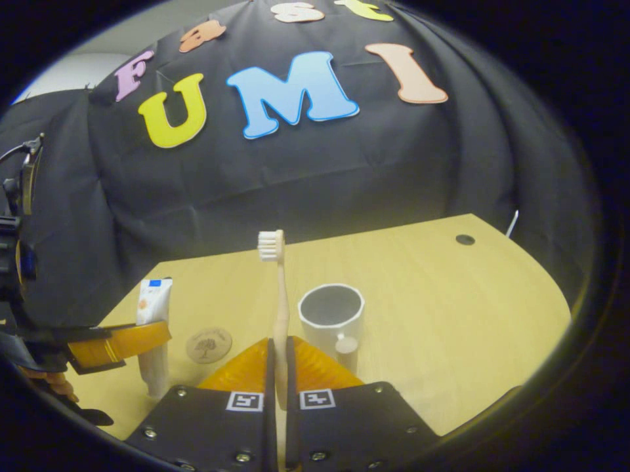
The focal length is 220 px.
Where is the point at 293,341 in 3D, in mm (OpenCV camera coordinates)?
(-12, 81, 126)

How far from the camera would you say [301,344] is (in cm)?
12.3

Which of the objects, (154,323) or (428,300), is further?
(428,300)

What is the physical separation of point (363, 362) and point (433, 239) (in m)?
0.40

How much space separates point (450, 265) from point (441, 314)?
154 millimetres

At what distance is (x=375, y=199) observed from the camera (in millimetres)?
596

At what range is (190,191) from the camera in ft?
2.08

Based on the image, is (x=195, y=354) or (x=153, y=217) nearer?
(x=195, y=354)

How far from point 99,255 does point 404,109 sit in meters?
1.29

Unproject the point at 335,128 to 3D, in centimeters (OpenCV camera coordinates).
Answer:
(7.0, -34.0, 52.0)

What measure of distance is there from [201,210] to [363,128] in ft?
2.01

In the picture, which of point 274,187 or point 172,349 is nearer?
point 172,349

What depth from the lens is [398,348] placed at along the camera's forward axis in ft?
0.78

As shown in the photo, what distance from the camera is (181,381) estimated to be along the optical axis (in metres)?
0.19

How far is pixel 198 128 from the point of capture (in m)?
0.54

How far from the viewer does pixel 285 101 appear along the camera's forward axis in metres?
0.49

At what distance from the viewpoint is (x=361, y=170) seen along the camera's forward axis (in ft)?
1.85

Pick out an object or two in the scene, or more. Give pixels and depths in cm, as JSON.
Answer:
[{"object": "printed design", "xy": [209, 345], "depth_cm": 27.0}, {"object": "handle", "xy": [347, 348], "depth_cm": 16.4}]
